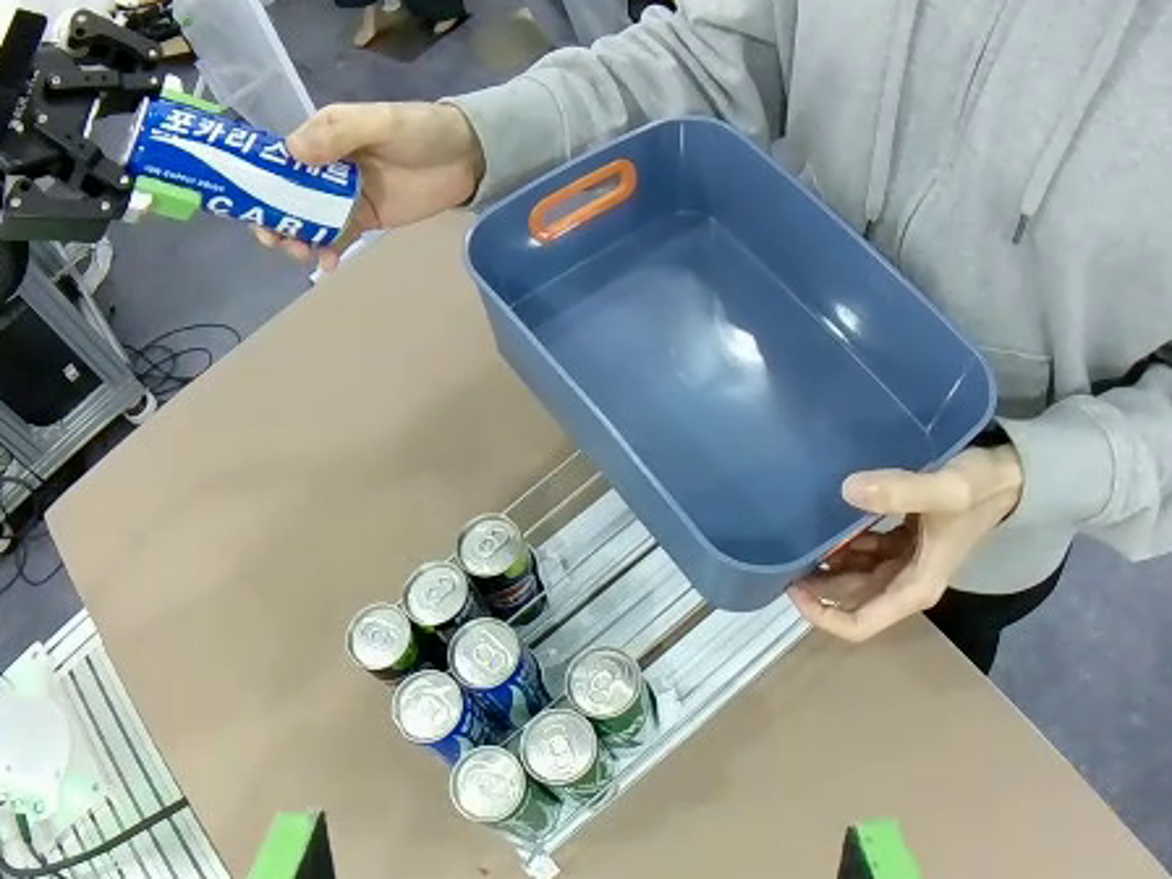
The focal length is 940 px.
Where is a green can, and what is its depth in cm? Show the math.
Pixel: (608, 686)
Edges: (587, 718), (639, 670)
Size in pixels = sqrt((639 - 587)**2 + (718 - 670)**2) = 71 px
Real size ~ 4.7 cm
Depth = focal length * real size / size in pixels = 940 * 4.7 / 71 = 62.2 cm
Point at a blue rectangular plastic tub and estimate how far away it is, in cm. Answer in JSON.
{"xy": [731, 351], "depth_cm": 59.5}
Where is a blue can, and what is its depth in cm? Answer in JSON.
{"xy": [194, 160], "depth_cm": 43.0}
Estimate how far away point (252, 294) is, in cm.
221.4
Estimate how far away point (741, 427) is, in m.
0.58
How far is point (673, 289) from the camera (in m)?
0.61
